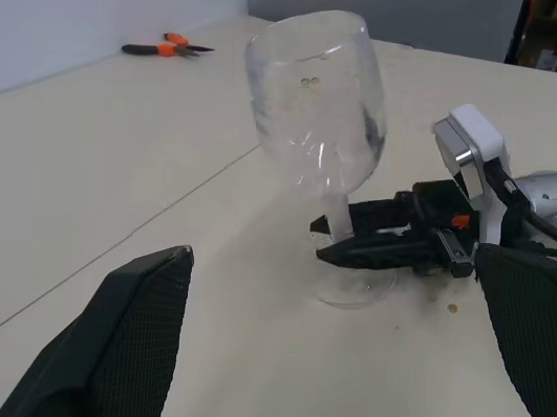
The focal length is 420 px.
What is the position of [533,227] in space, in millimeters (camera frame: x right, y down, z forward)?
(159, 12, 246)

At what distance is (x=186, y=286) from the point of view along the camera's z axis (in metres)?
0.098

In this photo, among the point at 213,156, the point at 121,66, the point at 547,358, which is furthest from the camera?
the point at 121,66

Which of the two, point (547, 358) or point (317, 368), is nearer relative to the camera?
point (547, 358)

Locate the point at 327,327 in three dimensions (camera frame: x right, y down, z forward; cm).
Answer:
(3.3, 8.1, 27.6)

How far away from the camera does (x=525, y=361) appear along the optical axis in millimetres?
78

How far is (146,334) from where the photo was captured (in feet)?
0.244

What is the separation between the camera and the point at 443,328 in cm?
27.4

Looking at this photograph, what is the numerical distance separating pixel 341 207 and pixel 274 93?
0.089m

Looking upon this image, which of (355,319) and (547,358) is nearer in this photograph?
(547,358)

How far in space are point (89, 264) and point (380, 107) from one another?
0.247m

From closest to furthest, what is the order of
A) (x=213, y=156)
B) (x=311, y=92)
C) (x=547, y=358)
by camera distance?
(x=547, y=358)
(x=311, y=92)
(x=213, y=156)

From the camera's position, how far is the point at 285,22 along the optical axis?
0.217 metres

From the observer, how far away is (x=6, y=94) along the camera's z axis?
576 mm

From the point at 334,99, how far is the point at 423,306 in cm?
16.8

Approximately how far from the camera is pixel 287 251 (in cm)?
33.1

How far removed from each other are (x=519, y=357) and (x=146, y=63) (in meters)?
0.702

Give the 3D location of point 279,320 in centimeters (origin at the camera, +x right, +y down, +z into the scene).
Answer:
(0.1, 7.7, 28.1)

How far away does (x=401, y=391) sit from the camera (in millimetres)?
239

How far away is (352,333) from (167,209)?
0.662 feet

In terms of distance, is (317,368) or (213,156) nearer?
(317,368)

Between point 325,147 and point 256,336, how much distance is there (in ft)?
0.441

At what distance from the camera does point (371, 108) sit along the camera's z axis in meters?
0.218
